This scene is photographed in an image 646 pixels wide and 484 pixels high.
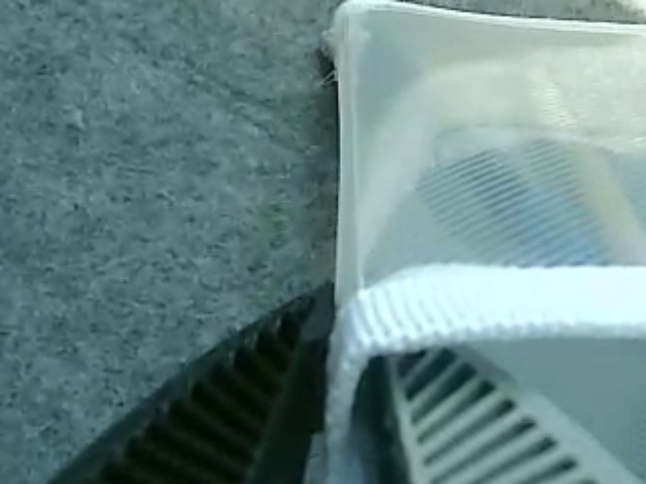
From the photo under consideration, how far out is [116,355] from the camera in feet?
0.919

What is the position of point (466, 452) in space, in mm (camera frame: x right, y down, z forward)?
(15, 22, 99)

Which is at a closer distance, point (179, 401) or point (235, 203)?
point (179, 401)

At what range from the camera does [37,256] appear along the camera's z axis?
0.285 metres

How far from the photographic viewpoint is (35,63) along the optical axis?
0.297 m

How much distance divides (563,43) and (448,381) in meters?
0.209

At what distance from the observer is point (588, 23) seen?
0.983 ft

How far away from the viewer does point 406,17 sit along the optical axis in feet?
0.978

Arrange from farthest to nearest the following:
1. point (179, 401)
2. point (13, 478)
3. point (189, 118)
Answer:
point (189, 118) > point (13, 478) > point (179, 401)

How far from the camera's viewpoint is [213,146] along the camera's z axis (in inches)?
11.51

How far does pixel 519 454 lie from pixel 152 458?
0.127ft

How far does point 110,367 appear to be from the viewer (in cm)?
27.9

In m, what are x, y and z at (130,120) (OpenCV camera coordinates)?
(-0.061, -0.039, 0.294)

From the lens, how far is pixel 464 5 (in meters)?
0.302

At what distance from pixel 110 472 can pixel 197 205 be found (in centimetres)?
19.5

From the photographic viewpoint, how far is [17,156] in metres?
0.291

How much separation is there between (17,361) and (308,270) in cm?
9.0

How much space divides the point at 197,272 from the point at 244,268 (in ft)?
0.047

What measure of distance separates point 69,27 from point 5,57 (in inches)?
0.89

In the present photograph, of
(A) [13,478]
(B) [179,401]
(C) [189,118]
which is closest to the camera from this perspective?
(B) [179,401]

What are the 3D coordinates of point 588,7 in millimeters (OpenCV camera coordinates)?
(90, -80, 303)

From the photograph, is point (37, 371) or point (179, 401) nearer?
point (179, 401)

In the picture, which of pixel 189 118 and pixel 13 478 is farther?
pixel 189 118
